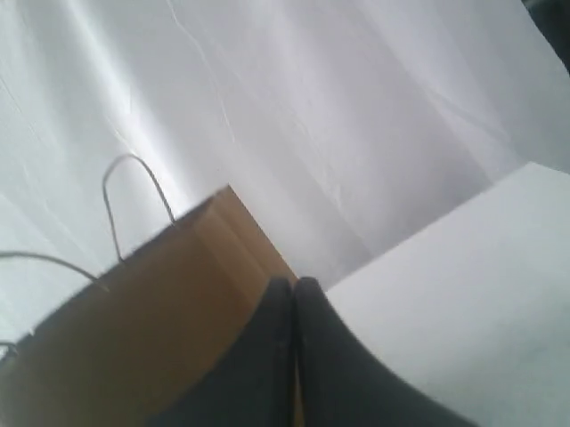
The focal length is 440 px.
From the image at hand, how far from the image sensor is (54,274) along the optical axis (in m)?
0.91

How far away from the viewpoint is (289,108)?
768 mm

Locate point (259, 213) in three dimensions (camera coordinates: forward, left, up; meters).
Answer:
(0.826, 0.046, -0.034)

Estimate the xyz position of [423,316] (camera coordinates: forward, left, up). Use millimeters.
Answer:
(529, -167, -146)

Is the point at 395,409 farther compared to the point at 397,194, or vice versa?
the point at 397,194

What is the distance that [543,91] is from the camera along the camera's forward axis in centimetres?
72.6

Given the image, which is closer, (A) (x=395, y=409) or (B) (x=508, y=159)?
(A) (x=395, y=409)

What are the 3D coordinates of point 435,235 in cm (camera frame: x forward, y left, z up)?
(69.0, -23.8, -6.3)

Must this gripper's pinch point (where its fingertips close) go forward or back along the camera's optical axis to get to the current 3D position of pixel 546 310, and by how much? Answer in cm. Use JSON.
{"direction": "forward", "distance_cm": 29.5}

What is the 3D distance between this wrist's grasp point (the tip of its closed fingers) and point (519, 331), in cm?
37.9

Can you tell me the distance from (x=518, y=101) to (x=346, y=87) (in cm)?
28.4

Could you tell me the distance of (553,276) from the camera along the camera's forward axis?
0.45 metres

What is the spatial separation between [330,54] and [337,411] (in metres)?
0.73

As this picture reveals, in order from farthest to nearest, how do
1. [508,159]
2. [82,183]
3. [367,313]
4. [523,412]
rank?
[82,183]
[508,159]
[367,313]
[523,412]

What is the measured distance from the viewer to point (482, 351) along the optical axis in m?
0.42

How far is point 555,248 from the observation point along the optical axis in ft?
1.59

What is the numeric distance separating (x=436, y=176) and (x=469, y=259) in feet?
0.79

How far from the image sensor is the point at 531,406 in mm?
341

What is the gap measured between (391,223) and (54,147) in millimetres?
640

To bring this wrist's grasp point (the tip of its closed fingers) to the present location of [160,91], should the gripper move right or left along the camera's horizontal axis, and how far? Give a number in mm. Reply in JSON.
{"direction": "left", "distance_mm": 219}

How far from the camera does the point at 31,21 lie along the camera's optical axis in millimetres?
759

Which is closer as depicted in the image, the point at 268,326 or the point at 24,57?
the point at 268,326

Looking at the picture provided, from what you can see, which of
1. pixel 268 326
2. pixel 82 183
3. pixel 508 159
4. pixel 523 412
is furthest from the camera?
pixel 82 183

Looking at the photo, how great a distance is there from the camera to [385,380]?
7.1 cm

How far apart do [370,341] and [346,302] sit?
13.6 cm

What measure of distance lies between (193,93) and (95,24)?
0.648 feet

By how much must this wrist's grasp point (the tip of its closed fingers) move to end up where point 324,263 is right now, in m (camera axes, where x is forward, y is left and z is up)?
(0.724, -0.076, -0.099)
